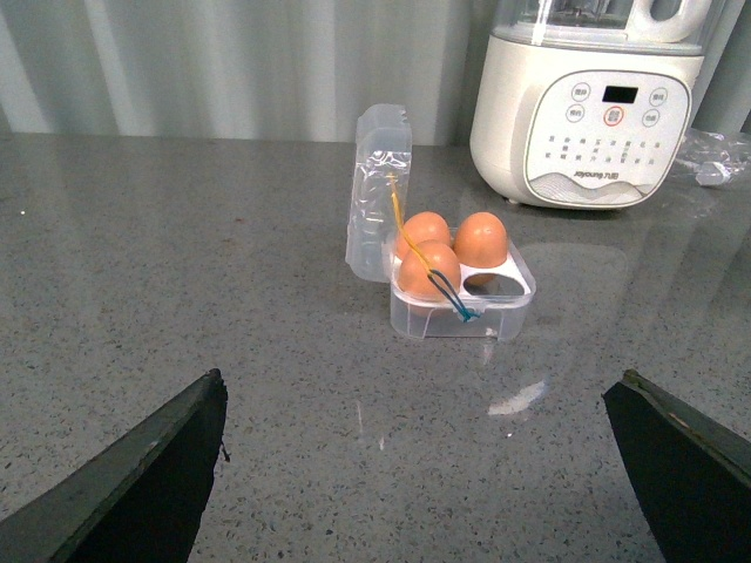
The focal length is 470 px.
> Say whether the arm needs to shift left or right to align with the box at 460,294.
right
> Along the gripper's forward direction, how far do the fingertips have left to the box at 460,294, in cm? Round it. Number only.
19
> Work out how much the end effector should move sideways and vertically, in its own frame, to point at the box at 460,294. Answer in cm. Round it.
right by 5, then down by 9
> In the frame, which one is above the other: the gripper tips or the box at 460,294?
the box at 460,294
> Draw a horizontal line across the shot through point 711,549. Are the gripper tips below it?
no
